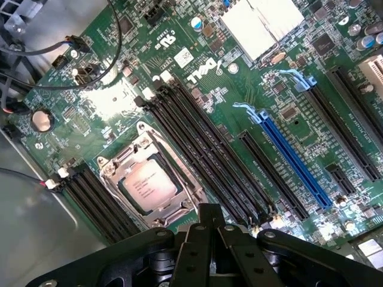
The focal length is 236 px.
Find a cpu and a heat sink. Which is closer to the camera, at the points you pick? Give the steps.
Cpu: pixel (148, 182), depth ~ 21.7 cm
Heat sink: pixel (260, 24), depth ~ 16.9 cm
Compare the depths: 16.9 < 21.7
Closer: heat sink
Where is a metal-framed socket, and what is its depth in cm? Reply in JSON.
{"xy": [127, 157], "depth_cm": 21.9}
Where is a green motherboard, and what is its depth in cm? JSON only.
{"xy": [84, 101], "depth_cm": 22.0}
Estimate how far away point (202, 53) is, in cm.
19.1
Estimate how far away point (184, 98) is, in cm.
19.6
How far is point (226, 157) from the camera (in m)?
0.204
